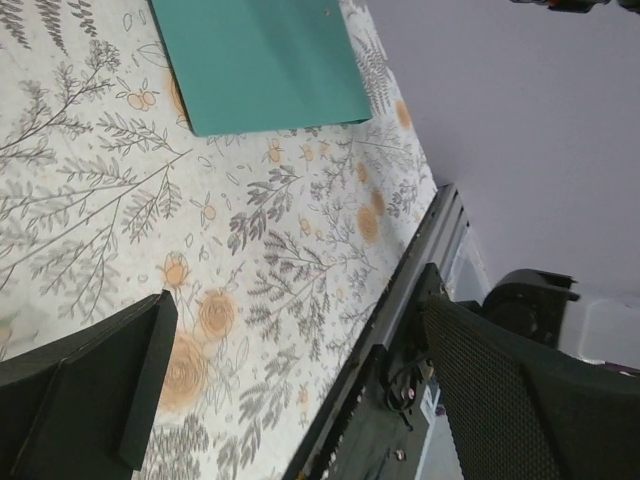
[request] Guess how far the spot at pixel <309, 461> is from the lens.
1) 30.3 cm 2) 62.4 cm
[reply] 1
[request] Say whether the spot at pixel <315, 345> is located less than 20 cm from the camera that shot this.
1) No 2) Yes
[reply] 1
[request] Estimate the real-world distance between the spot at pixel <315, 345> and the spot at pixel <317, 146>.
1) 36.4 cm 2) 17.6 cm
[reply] 2
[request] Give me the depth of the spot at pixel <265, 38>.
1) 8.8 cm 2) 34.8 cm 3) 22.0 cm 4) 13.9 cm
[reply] 2
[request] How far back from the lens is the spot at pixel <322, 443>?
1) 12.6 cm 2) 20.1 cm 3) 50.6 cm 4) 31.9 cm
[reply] 4
